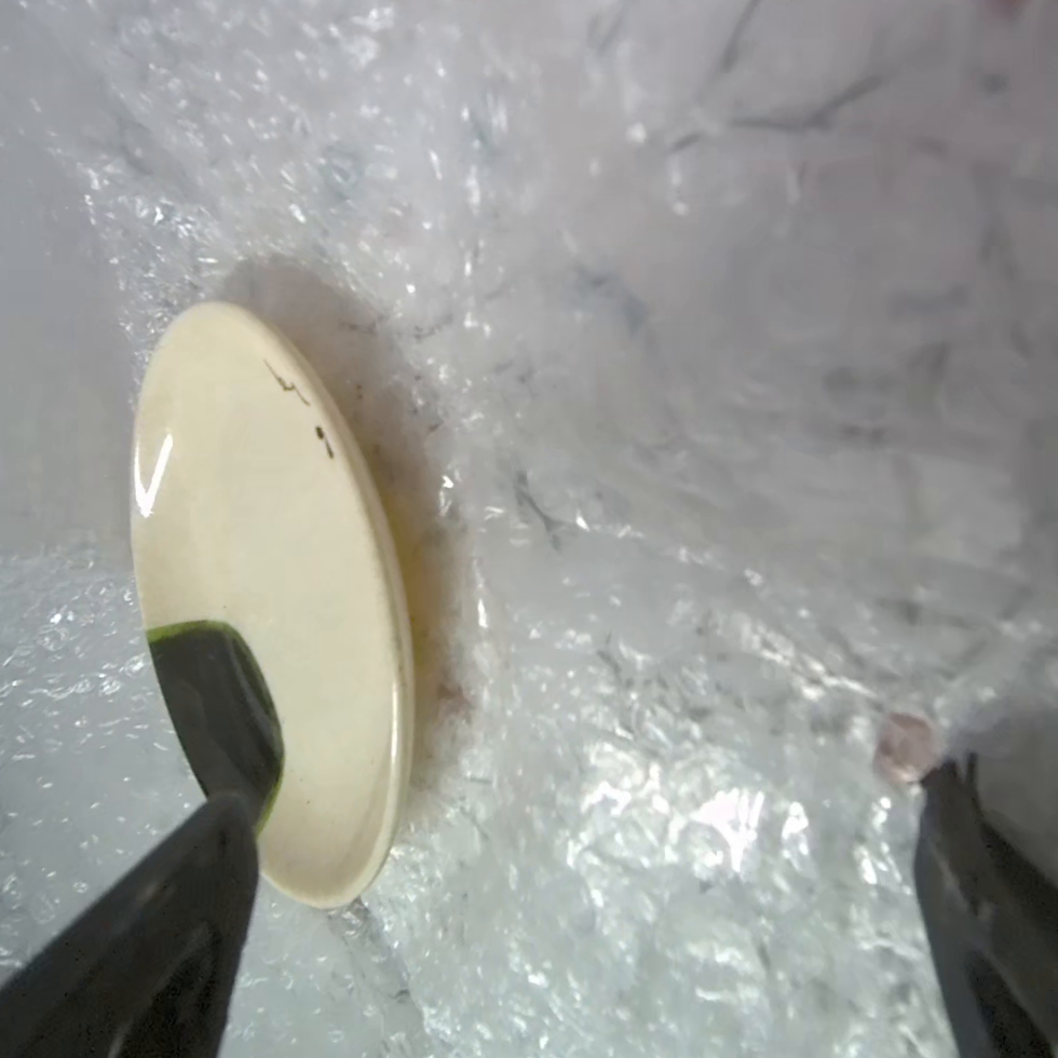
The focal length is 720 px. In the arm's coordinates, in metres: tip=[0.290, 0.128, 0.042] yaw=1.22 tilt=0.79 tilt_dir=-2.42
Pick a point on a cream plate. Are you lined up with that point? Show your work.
Cream plate: pixel (261, 523)
Going straight down, the gripper lands at: (727, 740)
Offset right in the image ≈ -0.151 m
Offset up in the image ≈ 0.012 m
Image right, in the arm's axes = (cos(yaw), sin(yaw)) = (cos(1.22), sin(1.22)) = (0.344, 0.939)
Image up, in the arm's axes = (-sin(yaw), cos(yaw)) = (-0.939, 0.344)
Move = offset right * image right + offset up * image up = -0.151 * (0.344, 0.939) + 0.012 * (-0.939, 0.344) = (-0.063, -0.138) m
Goal = tip + move = (0.290, 0.128) + (-0.063, -0.138) = (0.227, -0.010) m
Distance to move = sqrt((-0.063)^2 + (-0.138)^2) = 0.152 m
Lined up (within 0.02 m)? 0.152 >= 0.02, so no
